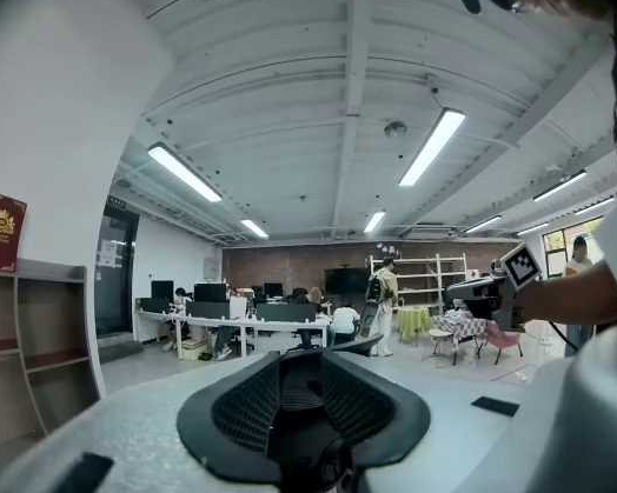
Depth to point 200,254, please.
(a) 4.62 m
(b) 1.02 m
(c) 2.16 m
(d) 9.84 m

a

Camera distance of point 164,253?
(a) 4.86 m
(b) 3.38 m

b

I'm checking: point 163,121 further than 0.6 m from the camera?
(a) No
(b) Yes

b

